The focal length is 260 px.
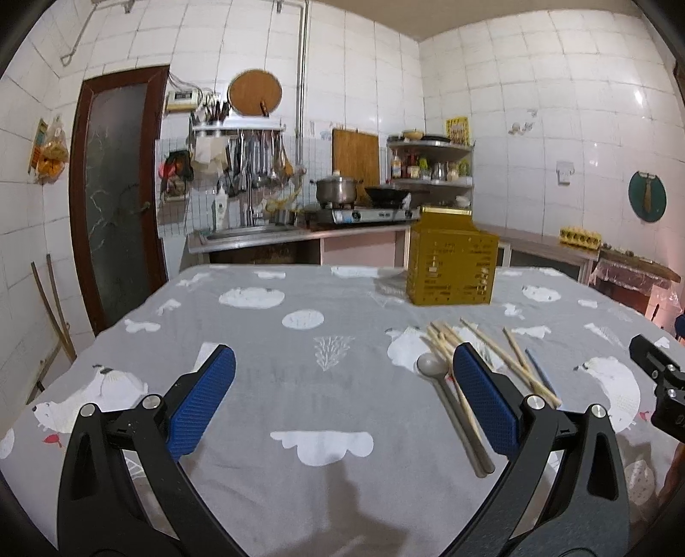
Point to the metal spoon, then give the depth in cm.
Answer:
(433, 366), 26.4 cm

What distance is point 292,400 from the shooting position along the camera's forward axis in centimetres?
22.4

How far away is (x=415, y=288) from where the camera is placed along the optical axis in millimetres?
437

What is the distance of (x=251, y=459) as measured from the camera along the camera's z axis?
0.505ft

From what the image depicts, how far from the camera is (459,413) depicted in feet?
0.654

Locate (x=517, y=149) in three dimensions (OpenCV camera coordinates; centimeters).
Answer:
(137.2, -96.5, 156.9)

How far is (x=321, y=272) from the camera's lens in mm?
597

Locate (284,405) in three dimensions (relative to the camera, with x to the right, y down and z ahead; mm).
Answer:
(-53, 121, 217)

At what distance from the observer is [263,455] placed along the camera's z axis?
0.525ft

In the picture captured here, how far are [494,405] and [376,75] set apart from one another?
2522 millimetres

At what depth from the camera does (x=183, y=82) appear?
109.9 centimetres

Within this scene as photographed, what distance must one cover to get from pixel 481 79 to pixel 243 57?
193.0 cm

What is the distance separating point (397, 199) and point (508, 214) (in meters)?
0.958

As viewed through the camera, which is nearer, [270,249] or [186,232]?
[270,249]

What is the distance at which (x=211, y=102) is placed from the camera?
1215 mm

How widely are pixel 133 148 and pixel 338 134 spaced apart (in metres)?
1.438

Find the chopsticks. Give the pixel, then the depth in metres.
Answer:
[510,361], 0.259 metres

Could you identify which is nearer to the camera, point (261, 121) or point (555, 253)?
point (555, 253)

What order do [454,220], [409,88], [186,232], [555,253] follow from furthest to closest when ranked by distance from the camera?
[409,88]
[186,232]
[555,253]
[454,220]
